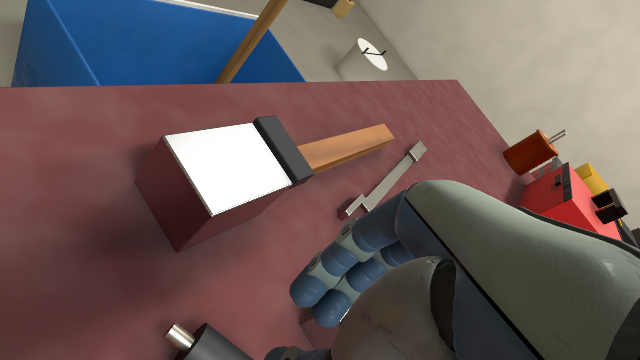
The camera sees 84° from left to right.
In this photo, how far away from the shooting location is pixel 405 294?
0.075 m

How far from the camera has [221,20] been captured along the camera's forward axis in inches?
54.73

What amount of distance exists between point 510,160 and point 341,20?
2894 mm

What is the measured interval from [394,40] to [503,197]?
384.4 centimetres

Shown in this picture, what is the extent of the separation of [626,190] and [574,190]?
137.42 inches

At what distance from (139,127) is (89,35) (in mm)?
1008

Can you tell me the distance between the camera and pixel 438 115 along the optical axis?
1049 mm

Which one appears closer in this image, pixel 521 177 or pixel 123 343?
pixel 123 343

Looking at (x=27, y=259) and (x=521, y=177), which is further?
(x=521, y=177)

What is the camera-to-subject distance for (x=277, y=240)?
38.3 centimetres

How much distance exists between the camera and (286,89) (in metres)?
0.566

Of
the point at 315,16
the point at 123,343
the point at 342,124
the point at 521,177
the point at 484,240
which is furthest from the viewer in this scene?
the point at 315,16

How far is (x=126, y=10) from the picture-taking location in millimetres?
1103

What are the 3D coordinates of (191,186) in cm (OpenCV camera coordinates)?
(-9.6, 0.5, 26.7)

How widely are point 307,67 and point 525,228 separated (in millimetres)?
2633

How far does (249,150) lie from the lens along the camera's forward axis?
328 mm

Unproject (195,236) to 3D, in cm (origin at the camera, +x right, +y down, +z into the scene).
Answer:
(-9.9, 4.5, 28.5)

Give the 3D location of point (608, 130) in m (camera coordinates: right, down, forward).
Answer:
(2.823, -0.484, 3.491)

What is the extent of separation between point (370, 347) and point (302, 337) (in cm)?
28.5

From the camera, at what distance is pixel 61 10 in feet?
3.226

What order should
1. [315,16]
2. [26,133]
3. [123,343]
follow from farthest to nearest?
[315,16] > [26,133] > [123,343]

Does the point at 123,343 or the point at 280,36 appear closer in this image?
the point at 123,343

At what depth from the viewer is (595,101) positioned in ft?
11.462
